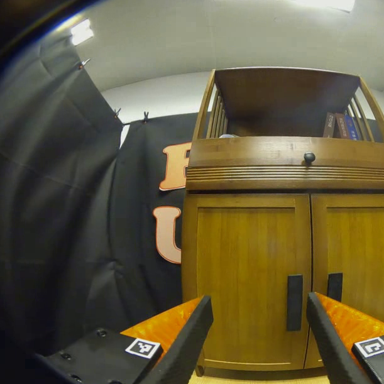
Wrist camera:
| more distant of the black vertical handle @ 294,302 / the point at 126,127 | the point at 126,127 |
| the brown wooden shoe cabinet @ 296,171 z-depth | 41 cm |
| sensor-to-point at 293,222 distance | 38 cm |
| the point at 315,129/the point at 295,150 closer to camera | the point at 295,150 |
